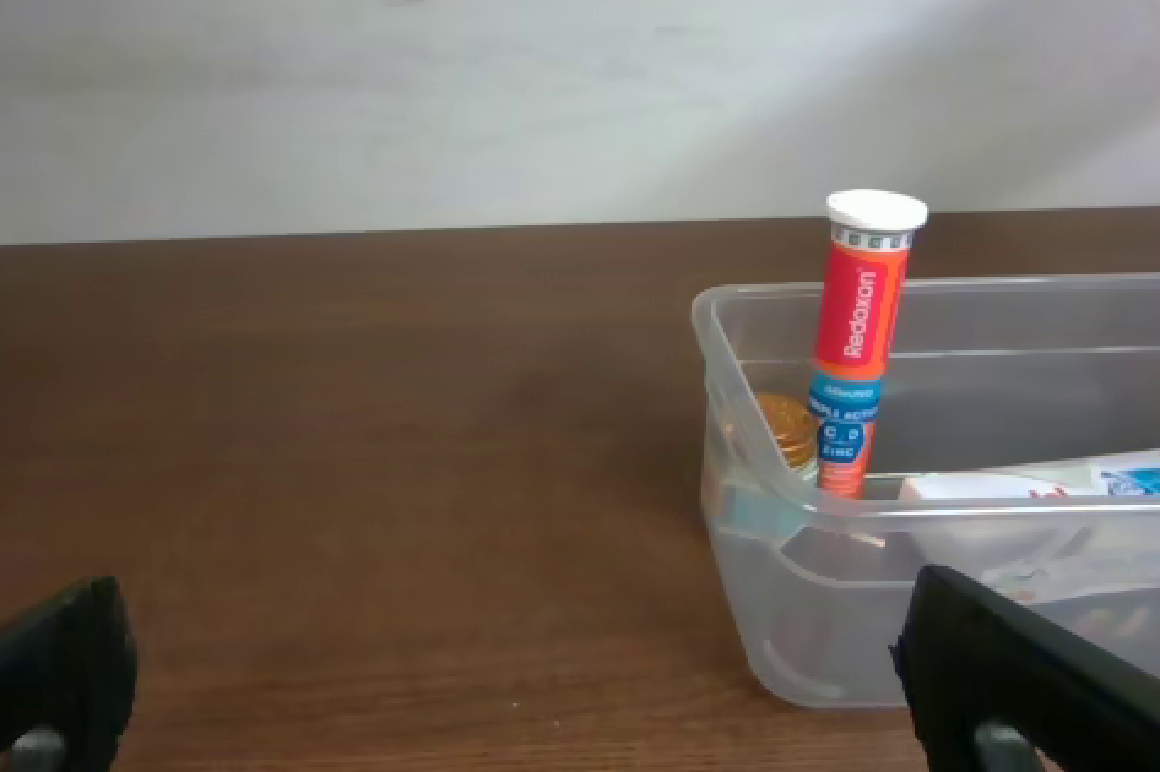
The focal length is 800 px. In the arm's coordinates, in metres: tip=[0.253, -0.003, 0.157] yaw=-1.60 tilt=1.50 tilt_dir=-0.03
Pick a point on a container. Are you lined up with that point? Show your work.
Container: pixel (1075, 366)
Spot straight below the gripper: below the picture
Error right in the picture ≈ 0.228 m
Error up in the picture ≈ 0.211 m
Picture right, in the arm's axes = (cos(yaw), sin(yaw)) = (cos(-1.60), sin(-1.60)) = (-0.029, -1.000)
Picture up, in the arm's axes = (-sin(yaw), cos(yaw)) = (1.000, -0.029)
Move = error right × picture right + error up × picture up = 0.228 × (-0.029, -1.000) + 0.211 × (1.000, -0.029) = (0.204, -0.234) m
New position = tip + move = (0.253, -0.003) + (0.204, -0.234) = (0.457, -0.237) m
Distance to move = √(0.204² + (-0.234)²) = 0.310 m
Lined up (within 0.02 m)? 0.310 ≥ 0.02, so no
